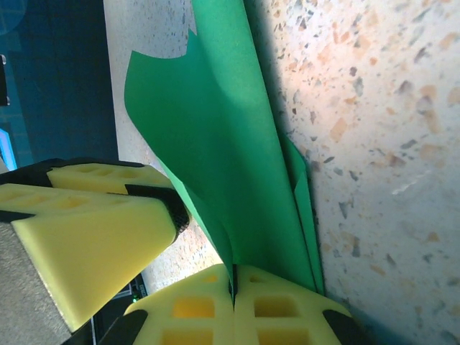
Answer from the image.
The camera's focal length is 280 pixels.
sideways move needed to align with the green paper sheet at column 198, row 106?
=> For the green paper sheet at column 198, row 106: 0.014 metres left.
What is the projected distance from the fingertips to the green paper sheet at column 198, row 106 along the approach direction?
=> That'd be 0.041 metres.
